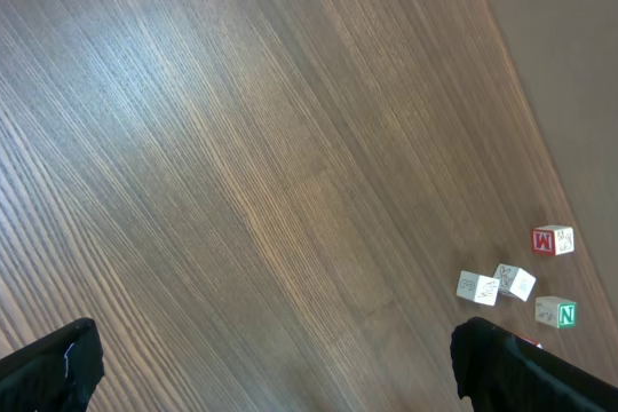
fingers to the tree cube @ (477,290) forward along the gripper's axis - 10.1 in.
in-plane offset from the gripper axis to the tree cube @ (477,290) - 8.4 in right, 7.5 in down.
